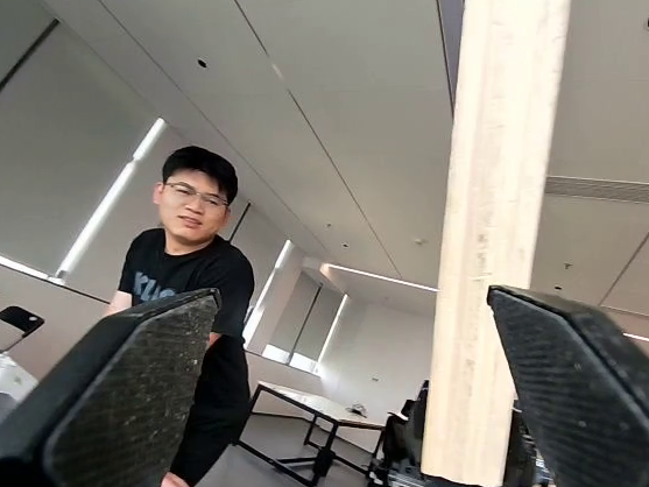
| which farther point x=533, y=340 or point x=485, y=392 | Point x=485, y=392 |
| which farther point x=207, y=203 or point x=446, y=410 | Point x=207, y=203 |
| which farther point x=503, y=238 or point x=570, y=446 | Point x=503, y=238 |
